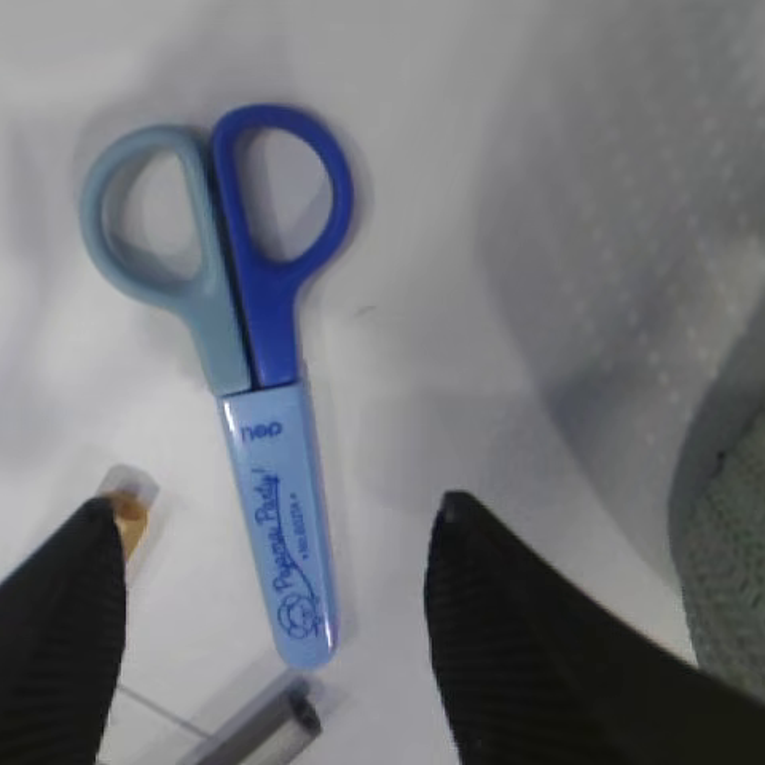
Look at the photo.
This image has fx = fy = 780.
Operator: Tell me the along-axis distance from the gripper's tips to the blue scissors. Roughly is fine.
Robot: 5 cm
